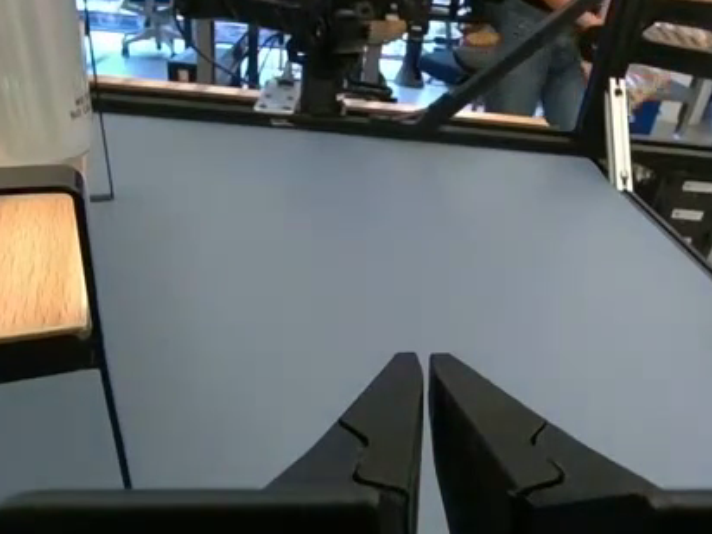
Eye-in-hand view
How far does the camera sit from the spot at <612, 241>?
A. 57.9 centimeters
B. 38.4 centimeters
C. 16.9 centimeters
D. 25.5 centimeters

A. 57.9 centimeters

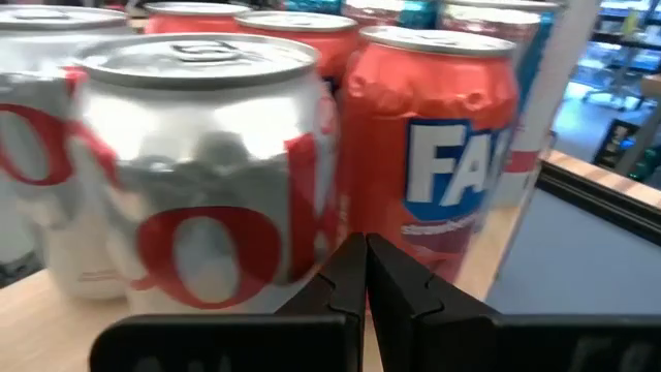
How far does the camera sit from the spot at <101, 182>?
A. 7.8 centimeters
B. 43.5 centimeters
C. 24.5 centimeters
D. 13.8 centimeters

A. 7.8 centimeters

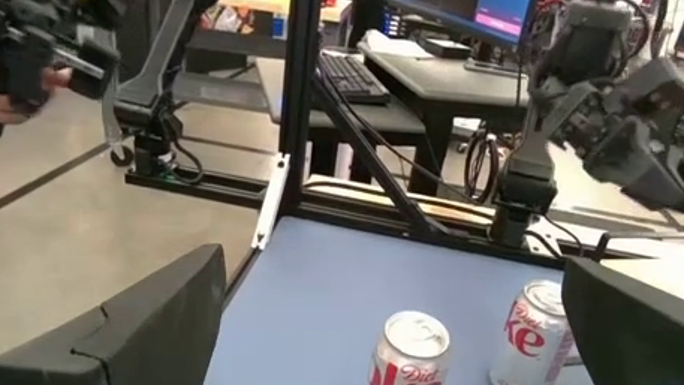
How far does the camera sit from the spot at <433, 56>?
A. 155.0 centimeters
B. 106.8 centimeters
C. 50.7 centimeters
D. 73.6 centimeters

A. 155.0 centimeters

